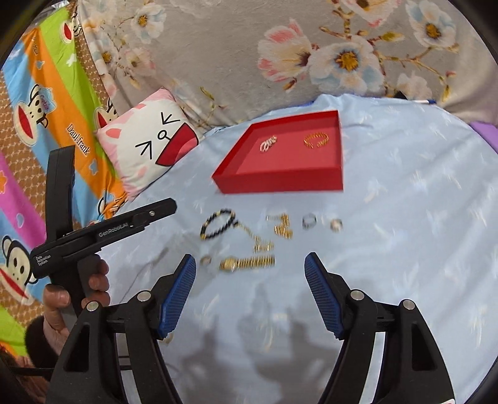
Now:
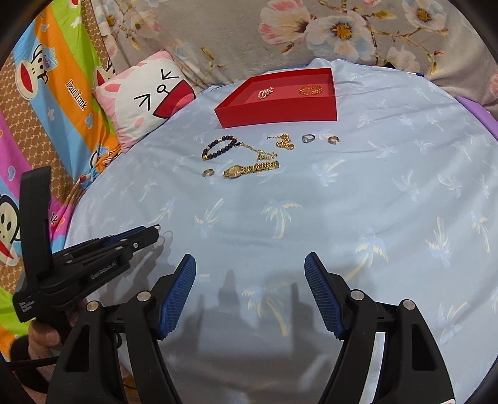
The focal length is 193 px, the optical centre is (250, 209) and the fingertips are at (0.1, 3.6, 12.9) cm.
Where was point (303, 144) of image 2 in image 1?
[303, 231]
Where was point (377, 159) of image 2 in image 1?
[381, 254]
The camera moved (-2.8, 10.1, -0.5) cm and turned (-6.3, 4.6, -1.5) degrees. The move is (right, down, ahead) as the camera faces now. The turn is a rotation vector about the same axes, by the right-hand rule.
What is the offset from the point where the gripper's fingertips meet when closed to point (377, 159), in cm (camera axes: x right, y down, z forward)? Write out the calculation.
In image 1: (381, 254)
Lens distortion: too large to triangulate
Depth ≈ 20.9 cm
Right of the camera ≈ 16.8 cm
Down from the camera ≈ -6.5 cm
From the fingertips = (right, down, depth) − fingertips = (16.8, -6.5, 20.9) − (0.1, 3.6, 12.9) = (16.7, -10.1, 8.0) cm
Between the fingers? no
